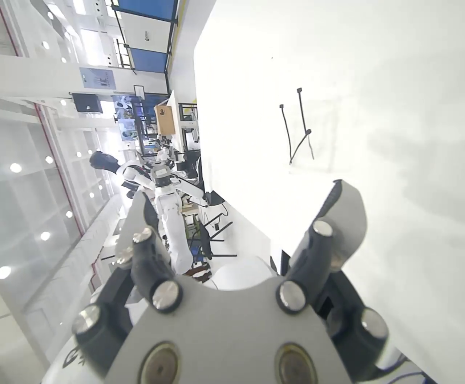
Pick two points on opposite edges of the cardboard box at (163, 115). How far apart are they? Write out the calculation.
Actual size ~ 28.7 cm
Endpoints: (162, 105), (167, 135)
Size in pixels = sqrt((167 - 162)**2 + (135 - 105)**2) = 30 px
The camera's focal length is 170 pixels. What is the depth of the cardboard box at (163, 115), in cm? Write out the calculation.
Depth = focal length * actual size / size in pixels = 170 * 28.7 / 30 = 162.6 cm
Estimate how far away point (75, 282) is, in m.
3.989
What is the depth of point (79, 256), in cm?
416.1
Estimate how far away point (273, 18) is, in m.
0.266
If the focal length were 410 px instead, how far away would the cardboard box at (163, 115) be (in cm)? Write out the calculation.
Depth = focal length * actual size / size in pixels = 410 * 28.7 / 30 = 392.2 cm
